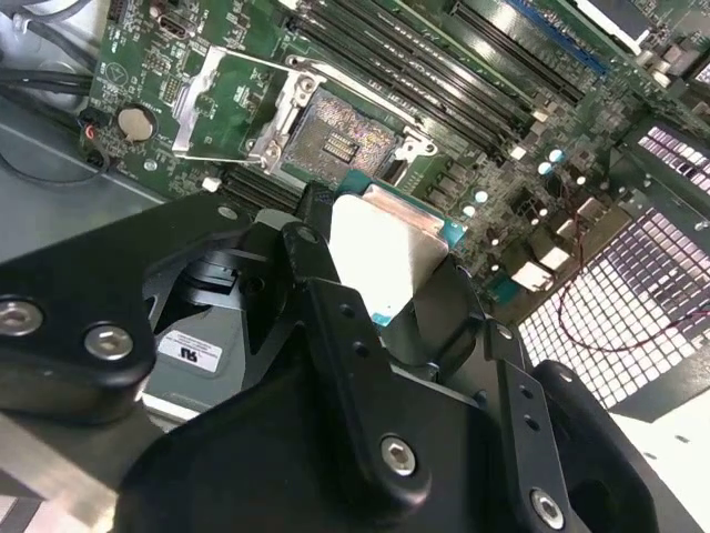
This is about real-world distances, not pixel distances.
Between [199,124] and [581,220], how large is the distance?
0.811 feet

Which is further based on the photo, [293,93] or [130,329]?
[293,93]

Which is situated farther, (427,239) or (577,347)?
(577,347)

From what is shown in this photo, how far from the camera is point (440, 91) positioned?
0.25 meters

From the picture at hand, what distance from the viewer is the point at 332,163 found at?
0.28 metres

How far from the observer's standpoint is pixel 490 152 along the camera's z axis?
26.4 cm

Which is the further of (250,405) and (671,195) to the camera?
(671,195)

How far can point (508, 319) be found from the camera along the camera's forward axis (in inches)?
12.35

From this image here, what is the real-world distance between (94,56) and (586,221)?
31.9 centimetres

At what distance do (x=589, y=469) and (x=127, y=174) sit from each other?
296 mm

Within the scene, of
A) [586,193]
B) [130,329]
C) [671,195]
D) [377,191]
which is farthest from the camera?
[586,193]

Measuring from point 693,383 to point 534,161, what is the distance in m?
0.15

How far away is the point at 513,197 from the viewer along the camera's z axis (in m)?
0.29

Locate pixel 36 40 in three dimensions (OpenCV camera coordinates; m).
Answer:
(-0.187, -0.132, 0.257)

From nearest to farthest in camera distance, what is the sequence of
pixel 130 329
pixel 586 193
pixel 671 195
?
pixel 130 329 → pixel 671 195 → pixel 586 193

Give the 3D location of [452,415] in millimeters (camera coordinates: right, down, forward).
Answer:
(19, 29, 85)

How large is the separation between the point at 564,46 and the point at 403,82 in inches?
3.42

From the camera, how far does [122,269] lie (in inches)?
2.85

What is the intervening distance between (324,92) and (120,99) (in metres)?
0.12

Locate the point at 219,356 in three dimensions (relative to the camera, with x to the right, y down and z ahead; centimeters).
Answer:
(-7.0, 4.8, 23.0)

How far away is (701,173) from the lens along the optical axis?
21.1 cm

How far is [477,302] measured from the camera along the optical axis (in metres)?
0.13

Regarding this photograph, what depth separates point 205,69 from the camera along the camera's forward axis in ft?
0.66
